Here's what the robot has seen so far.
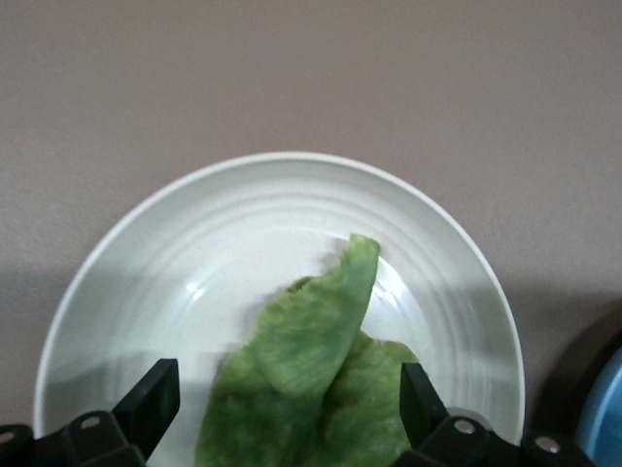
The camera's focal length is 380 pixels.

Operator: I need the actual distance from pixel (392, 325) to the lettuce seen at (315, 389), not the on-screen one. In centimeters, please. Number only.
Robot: 4.8
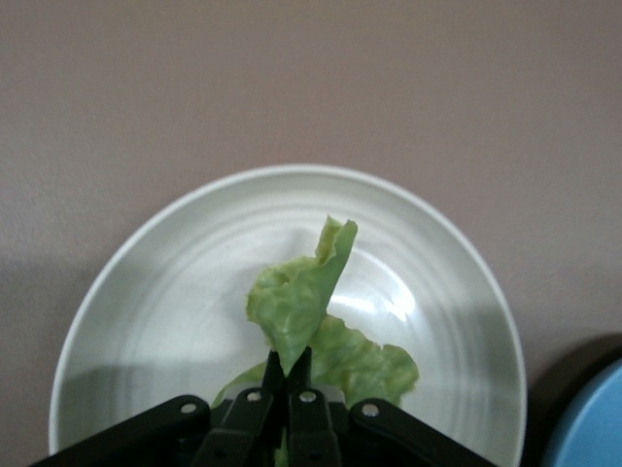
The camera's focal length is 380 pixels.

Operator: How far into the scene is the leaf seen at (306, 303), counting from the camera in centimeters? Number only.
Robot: 14.2
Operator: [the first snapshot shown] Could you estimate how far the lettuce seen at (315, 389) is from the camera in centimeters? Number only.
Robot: 15.7
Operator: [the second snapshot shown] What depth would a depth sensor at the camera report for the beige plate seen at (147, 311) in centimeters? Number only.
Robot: 16.5
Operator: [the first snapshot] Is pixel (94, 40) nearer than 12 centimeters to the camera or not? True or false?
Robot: false
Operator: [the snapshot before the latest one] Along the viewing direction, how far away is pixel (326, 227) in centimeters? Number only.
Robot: 17.9
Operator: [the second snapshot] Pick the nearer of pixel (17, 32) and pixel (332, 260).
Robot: pixel (332, 260)
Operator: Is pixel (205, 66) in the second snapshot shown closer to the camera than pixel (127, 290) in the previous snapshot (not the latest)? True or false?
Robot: false
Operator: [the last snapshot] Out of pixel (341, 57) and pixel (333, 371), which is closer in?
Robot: pixel (333, 371)
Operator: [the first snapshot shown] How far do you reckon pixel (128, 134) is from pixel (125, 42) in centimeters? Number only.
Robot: 4.7
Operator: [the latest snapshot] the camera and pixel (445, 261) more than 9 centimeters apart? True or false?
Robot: true
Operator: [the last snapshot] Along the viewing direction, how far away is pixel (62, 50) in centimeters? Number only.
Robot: 17.9
